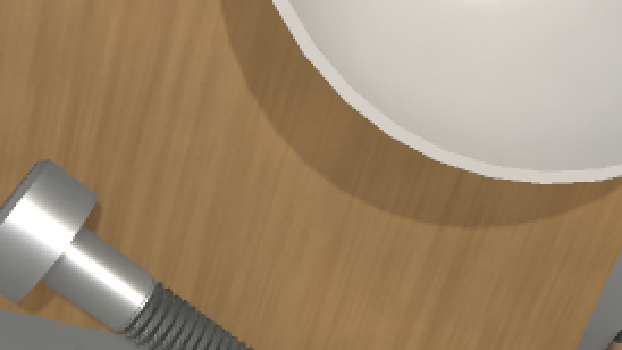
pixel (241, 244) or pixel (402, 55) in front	pixel (402, 55)
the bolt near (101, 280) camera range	0.225 m
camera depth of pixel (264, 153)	0.248 m
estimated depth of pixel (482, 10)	0.236 m
